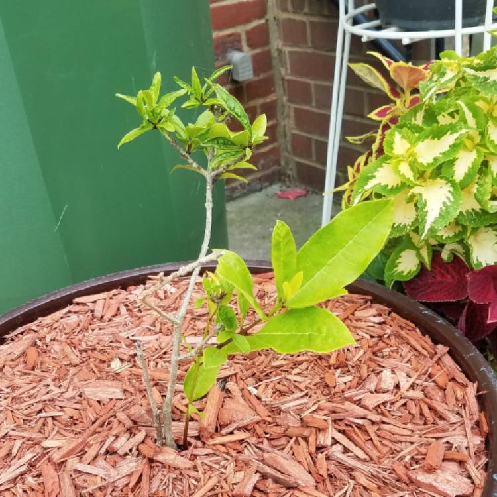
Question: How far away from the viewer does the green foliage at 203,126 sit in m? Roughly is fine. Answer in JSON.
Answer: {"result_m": 0.9}

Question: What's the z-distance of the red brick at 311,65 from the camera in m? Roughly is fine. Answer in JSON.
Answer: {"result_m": 2.3}

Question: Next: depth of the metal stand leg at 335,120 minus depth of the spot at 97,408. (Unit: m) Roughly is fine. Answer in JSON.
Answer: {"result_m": 0.6}

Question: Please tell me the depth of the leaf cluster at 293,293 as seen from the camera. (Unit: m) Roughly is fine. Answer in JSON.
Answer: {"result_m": 0.9}

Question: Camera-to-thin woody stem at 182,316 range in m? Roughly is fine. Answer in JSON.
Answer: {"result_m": 0.9}

